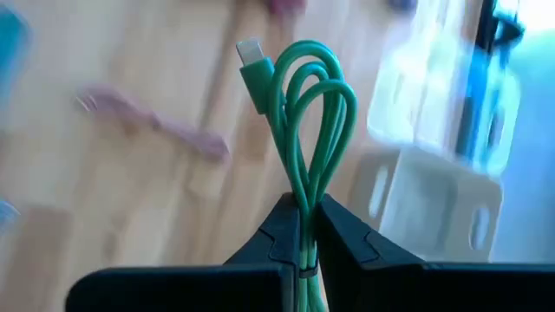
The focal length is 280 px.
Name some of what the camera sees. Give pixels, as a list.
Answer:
- green USB cable (305,113)

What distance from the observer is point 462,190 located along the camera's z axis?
0.431m

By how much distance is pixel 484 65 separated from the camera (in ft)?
1.600

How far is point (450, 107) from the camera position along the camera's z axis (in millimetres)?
465

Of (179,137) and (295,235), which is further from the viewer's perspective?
(179,137)

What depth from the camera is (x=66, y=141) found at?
0.915 ft

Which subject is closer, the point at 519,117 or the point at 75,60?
the point at 75,60

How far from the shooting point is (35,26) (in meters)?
0.270

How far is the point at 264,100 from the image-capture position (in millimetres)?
94

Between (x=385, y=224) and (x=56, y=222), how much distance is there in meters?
0.404

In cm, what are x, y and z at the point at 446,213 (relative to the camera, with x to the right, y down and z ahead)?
(26.4, 9.2, 45.0)

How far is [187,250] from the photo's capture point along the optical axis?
320mm

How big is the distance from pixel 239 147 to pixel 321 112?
0.123 meters

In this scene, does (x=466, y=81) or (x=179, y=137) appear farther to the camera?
(x=466, y=81)

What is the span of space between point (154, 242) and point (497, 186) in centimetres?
45.0

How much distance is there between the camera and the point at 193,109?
12.72 inches

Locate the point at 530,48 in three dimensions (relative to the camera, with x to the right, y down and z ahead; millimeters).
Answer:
(478, -210, 537)

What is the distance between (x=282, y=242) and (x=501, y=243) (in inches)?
24.45
